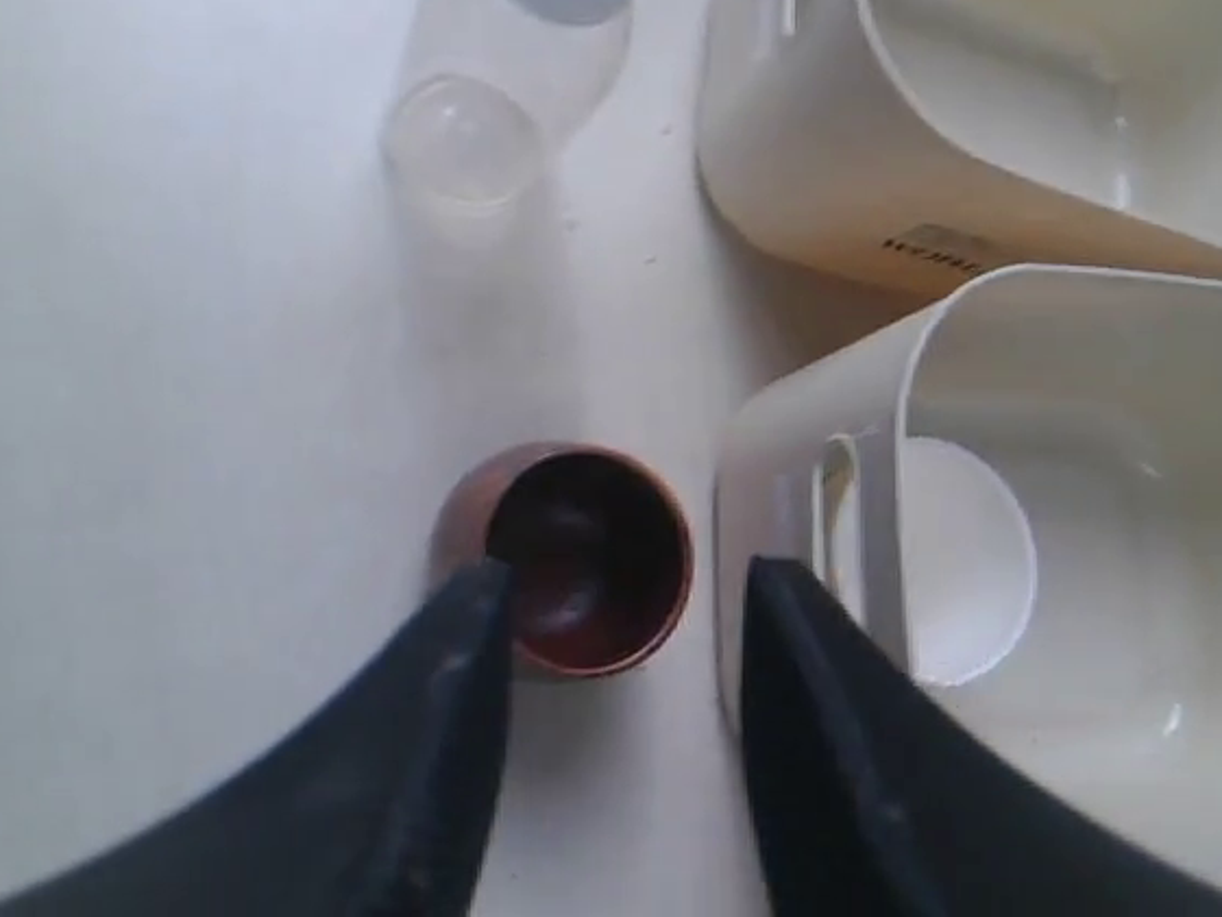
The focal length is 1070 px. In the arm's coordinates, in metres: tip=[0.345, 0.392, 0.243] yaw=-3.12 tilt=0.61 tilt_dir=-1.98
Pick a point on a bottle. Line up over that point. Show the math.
Bottle: pixel (523, 18)
Where the gripper would land: (407, 581)
Error right in the picture ≈ 0.010 m
Error up in the picture ≈ 0.143 m
Picture right, in the arm's axes = (cos(yaw), sin(yaw)) = (cos(-3.12), sin(-3.12)) = (-1.000, -0.022)
Picture up, in the arm's axes = (-sin(yaw), cos(yaw)) = (0.022, -1.000)
Move = error right · picture right + error up · picture up = 0.010 · (-1.000, -0.022) + 0.143 · (0.022, -1.000) = (-0.007, -0.143) m
New position = tip + move = (0.345, 0.392) + (-0.007, -0.143) = (0.338, 0.249) m
Distance to move = √((-0.007)² + (-0.143)²) = 0.143 m
Already lined up (within 0.02 m)? 0.143 ≥ 0.02, so no
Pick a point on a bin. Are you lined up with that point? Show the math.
Bin: pixel (1061, 482)
Where the gripper would land: (407, 581)
Error right in the picture ≈ 0.273 m
Error up in the picture ≈ 0.043 m
Picture right, in the arm's axes = (cos(yaw), sin(yaw)) = (cos(-3.12), sin(-3.12)) = (-1.000, -0.022)
Picture up, in the arm's axes = (-sin(yaw), cos(yaw)) = (0.022, -1.000)
Move = error right · picture right + error up · picture up = 0.273 · (-1.000, -0.022) + 0.043 · (0.022, -1.000) = (-0.272, -0.049) m
New position = tip + move = (0.345, 0.392) + (-0.272, -0.049) = (0.073, 0.343) m
Distance to move = √((-0.272)² + (-0.049)²) = 0.276 m
Lined up (within 0.02 m)? 0.276 ≥ 0.02, so no
